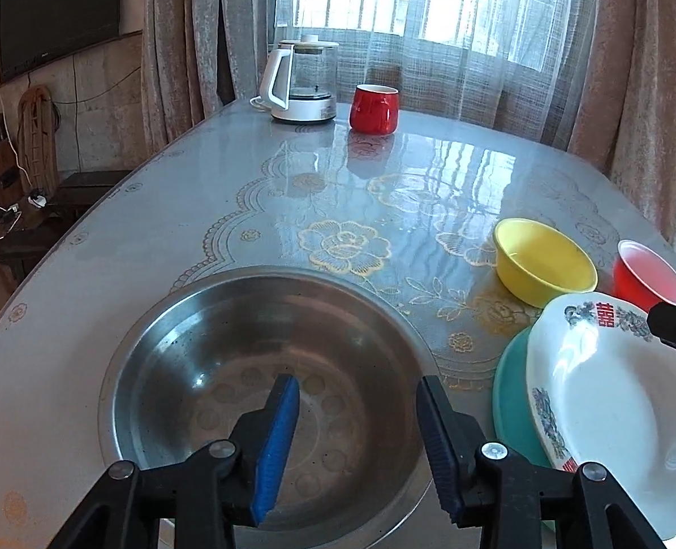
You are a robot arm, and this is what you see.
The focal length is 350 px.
Q: checking depth order, the spot at (236, 67) or the red mug at (373, 109) nearer the camera?
A: the red mug at (373, 109)
Q: The white plate at (614, 406) and the spot at (248, 40): which one is nearer to the camera?
A: the white plate at (614, 406)
Q: Along the viewing direction, how far away is the spot at (356, 260) in cm?
A: 31.9 cm
Q: What is the depth value of the steel bowl at (178, 377) in cm?
A: 19.0 cm
Q: Report the depth value at the spot at (451, 167). (in cm)
A: 52.8 cm
